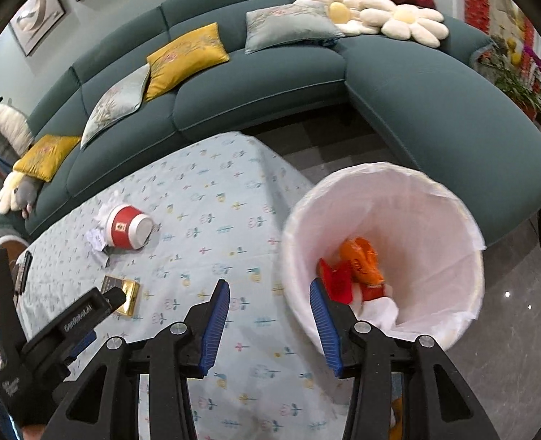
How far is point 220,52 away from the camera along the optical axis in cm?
76.1

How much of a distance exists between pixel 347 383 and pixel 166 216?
15.79 inches

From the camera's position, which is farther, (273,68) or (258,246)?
(273,68)

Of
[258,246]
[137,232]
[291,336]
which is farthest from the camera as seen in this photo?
[137,232]

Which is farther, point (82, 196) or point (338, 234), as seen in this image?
point (82, 196)

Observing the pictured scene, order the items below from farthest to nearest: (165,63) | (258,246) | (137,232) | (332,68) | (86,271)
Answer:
(165,63) > (332,68) > (86,271) > (137,232) > (258,246)

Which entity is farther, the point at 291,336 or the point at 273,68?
the point at 273,68

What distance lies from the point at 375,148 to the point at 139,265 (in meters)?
0.988

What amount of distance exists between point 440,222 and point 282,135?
92.7cm

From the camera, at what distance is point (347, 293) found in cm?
34.8

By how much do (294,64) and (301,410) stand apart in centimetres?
93.4

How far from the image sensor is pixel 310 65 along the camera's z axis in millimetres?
684

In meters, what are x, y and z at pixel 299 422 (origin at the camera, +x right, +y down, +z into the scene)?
(0.031, 0.209, 0.159)

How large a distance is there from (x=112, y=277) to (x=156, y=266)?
0.316 feet

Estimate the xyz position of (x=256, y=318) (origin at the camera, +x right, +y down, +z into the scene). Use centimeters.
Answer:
(-1.5, 10.9, 23.1)

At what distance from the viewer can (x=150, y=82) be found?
2.715 feet

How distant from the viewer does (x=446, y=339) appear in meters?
0.144

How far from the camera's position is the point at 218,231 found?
1.002ft

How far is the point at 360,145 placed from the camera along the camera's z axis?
3.030ft

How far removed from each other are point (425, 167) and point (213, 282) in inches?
20.18

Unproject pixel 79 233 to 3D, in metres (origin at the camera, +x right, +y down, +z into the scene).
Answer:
(-0.478, 0.027, 0.407)

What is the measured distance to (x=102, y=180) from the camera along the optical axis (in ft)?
2.630

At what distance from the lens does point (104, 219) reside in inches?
14.68
